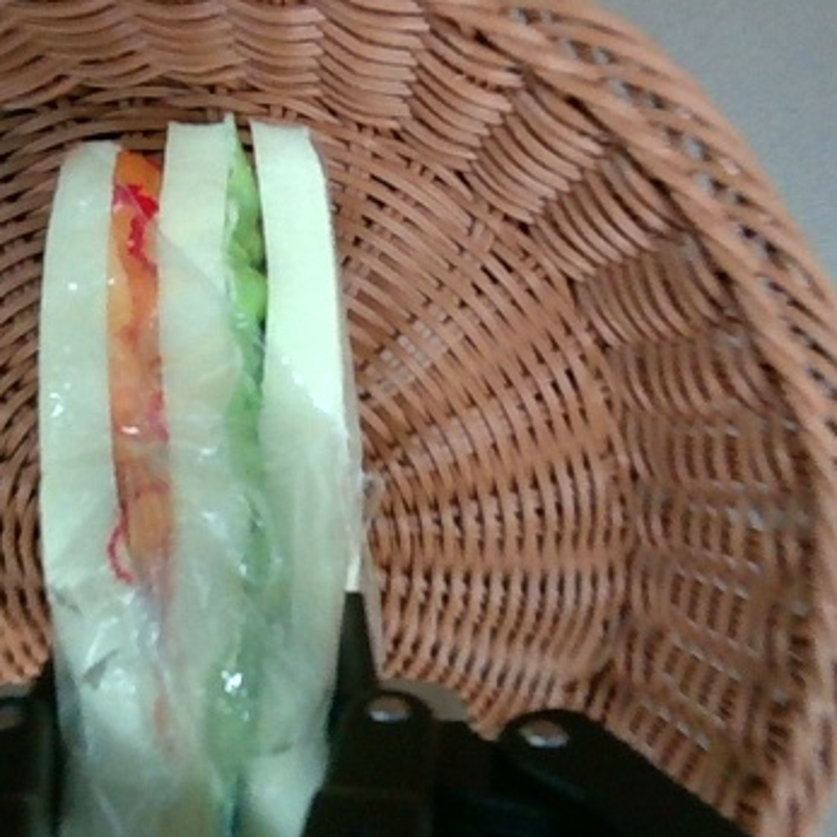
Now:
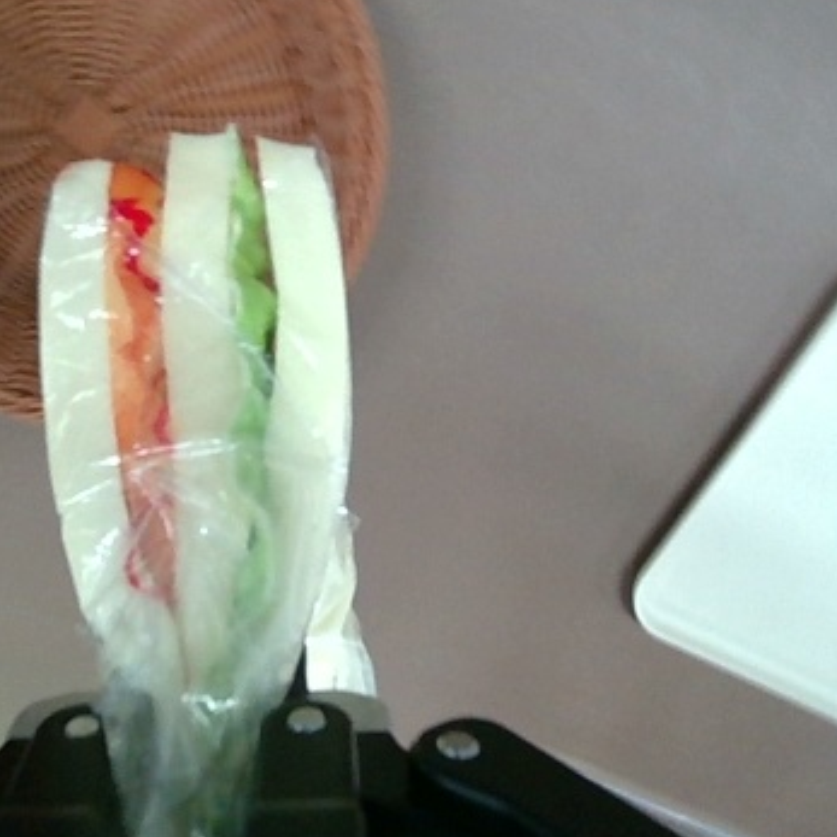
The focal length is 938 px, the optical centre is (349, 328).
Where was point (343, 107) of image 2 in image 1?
[763, 656]
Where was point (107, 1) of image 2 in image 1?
hidden
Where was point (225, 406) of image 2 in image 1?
moved
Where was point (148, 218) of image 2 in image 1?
moved
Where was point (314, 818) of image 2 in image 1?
on the gripper
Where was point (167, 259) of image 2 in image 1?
moved
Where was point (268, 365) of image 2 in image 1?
moved
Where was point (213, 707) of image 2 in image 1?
moved
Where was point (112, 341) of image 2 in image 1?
moved
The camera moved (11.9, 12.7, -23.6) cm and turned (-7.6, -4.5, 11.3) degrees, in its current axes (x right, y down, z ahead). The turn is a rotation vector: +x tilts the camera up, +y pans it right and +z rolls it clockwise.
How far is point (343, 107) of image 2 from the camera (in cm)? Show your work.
Same point in image 1: (763, 656)
Lens distortion: small
Without the rotation = (763, 656) rotated by (7.6, 4.5, -11.3) degrees = (885, 439)
Parallax in x = 885 − 343 = 542 px
Pixels from centre = 885 − 349 = 536 px
Depth = (focal length × move right − pixels from centre × move ahead) / parallax = (938 × 11.9 − 536 × (-23.6)) / 542 = (11162.2 − (-12649.6)) / 542 = 23811.8 / 542 = 43.9 cm
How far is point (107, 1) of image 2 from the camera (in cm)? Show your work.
Same point in image 1: hidden, so can't triangulate
Depth ≈ 45.5 cm
